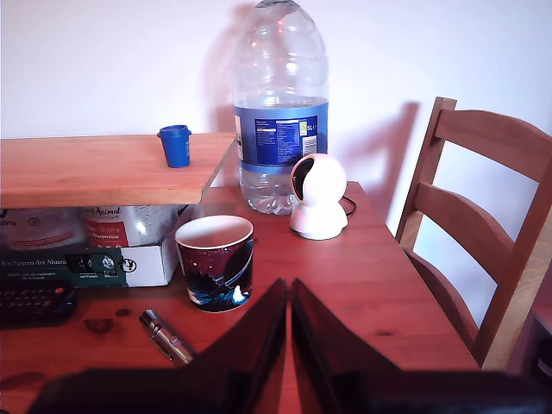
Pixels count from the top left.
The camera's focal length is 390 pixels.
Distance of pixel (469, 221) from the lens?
63.3 cm
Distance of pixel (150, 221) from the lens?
47.7 cm
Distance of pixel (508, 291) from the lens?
50.1 cm
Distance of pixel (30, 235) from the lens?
46.5 cm
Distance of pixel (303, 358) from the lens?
10.0 cm
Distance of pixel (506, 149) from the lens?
57.7 cm
